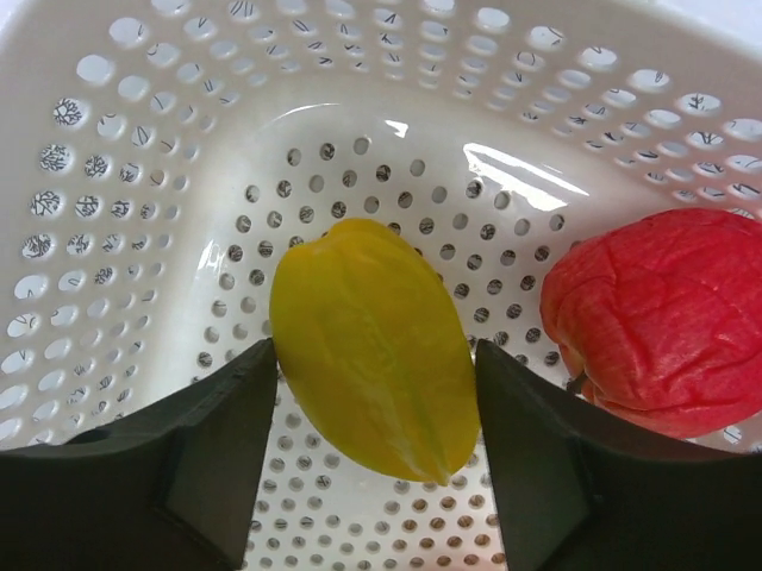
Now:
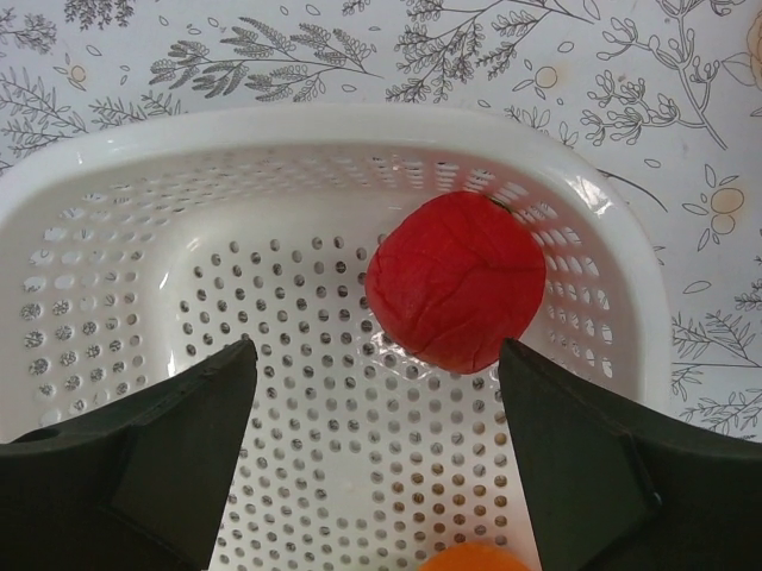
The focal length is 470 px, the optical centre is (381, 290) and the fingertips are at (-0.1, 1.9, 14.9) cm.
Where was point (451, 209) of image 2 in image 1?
[756, 244]
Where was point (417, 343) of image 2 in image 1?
[652, 403]
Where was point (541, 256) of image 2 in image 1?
out of view
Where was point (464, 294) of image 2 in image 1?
[752, 370]
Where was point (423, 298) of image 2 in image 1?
[699, 354]
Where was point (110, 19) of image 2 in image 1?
out of view
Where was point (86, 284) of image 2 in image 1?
[134, 142]
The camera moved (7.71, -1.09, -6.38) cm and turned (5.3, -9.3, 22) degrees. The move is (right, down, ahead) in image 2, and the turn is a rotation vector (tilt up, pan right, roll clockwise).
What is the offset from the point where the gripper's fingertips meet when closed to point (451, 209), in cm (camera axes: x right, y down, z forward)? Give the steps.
In image 1: (756, 244)
Lens distortion: small
Corrected for the turn = (756, 244) rotated by (-5.3, 9.3, -22) degrees = (843, 112)
Parallax in x = 843 - 451 = 392 px
Pixels from centre = 843 - 381 = 462 px
Depth = (focal length * move right - pixels from centre * move ahead) / parallax = (470 * 7.71 - 462 * (-6.38)) / 392 = (3623.7 - (-2947.56)) / 392 = 6571.26 / 392 = 16.8 cm
Right of the camera = (x - centre x) * depth / focal length = (451 - 381) * 16.8 / 470 = 2.5 cm
Down from the camera = (y - centre y) * depth / focal length = (209 - 290) * 16.8 / 470 = -2.9 cm
Offset = (right, down, depth) - fingertips = (2.5, -2.9, 16.8) - (-0.1, 1.9, 14.9) = (2.6, -4.8, 1.9) cm
If I closed now, would that point be between the fingertips? no
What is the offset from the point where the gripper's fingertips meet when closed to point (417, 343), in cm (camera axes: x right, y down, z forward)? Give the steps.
In image 1: (652, 403)
Lens distortion: small
Corrected for the turn = (652, 403) rotated by (-5.3, 9.3, -22) degrees = (806, 323)
Parallax in x = 806 - 417 = 389 px
Pixels from centre = 806 - 381 = 425 px
Depth = (focal length * move right - pixels from centre * move ahead) / parallax = (470 * 7.71 - 425 * (-6.38)) / 389 = (3623.7 - (-2711.5)) / 389 = 6335.2 / 389 = 16.3 cm
Right of the camera = (x - centre x) * depth / focal length = (417 - 381) * 16.3 / 470 = 1.2 cm
Down from the camera = (y - centre y) * depth / focal length = (343 - 290) * 16.3 / 470 = 1.8 cm
Offset = (right, down, depth) - fingertips = (1.2, 1.8, 16.3) - (-0.1, 1.9, 14.9) = (1.3, -0.1, 1.4) cm
If I closed now, would that point be between the fingertips? maybe
